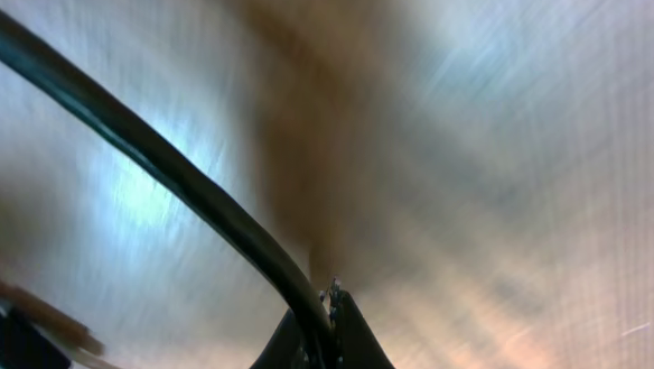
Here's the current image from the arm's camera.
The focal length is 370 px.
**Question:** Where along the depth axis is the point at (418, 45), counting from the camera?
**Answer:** 7.2 cm

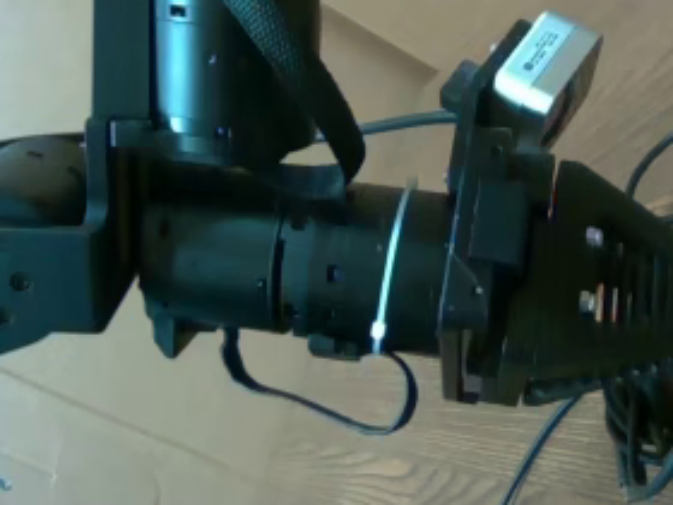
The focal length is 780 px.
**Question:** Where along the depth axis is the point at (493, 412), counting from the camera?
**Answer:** 49.0 cm

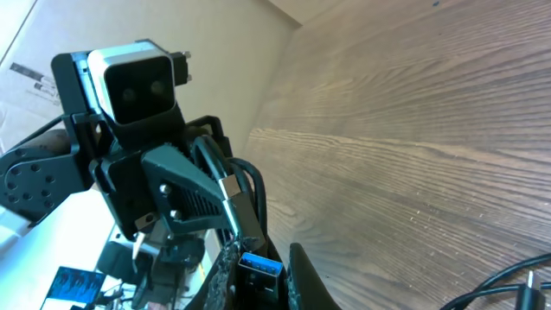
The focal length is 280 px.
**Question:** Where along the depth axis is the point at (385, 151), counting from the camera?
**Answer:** 40.0 cm

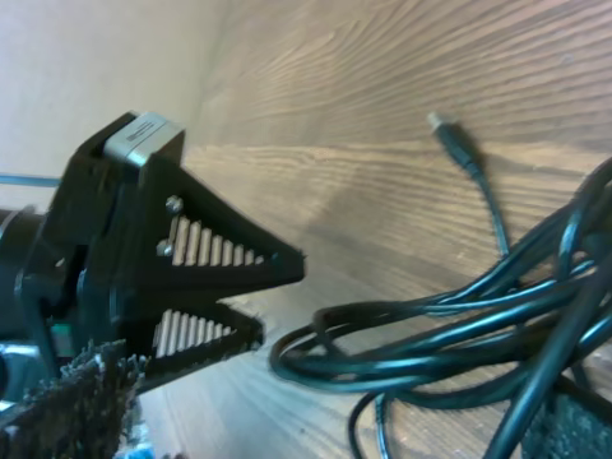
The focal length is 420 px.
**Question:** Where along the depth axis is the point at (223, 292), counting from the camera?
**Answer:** 16.0 cm

